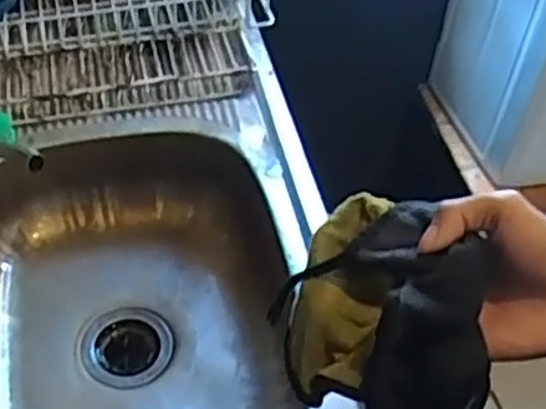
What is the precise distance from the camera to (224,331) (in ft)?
2.996

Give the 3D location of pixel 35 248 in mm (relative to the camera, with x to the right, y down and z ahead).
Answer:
(-311, 56, 975)

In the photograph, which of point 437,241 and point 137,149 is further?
point 137,149

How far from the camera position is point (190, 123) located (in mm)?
983

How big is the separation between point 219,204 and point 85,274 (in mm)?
194

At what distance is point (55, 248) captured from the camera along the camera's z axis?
98.2cm

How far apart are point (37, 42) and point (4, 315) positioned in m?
0.373

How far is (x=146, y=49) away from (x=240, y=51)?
0.130 meters

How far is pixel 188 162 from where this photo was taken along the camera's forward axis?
3.277ft

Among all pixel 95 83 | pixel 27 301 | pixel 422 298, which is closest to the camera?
pixel 422 298

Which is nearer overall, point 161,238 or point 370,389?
point 370,389

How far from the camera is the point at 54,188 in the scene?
0.998 m

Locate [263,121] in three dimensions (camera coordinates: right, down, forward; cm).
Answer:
(-1.4, -10.5, 98.0)

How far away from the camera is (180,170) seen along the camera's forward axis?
39.51 inches

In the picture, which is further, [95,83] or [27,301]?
[95,83]

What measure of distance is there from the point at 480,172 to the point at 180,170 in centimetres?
66.3

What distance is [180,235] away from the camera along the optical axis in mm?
1011

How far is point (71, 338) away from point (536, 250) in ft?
2.037

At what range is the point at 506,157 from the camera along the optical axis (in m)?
1.403

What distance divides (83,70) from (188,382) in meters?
0.445

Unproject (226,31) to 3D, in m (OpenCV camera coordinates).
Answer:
(-0.065, -0.238, 1.076)

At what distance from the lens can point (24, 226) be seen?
3.218 ft

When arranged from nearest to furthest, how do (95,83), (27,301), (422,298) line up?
(422,298)
(27,301)
(95,83)
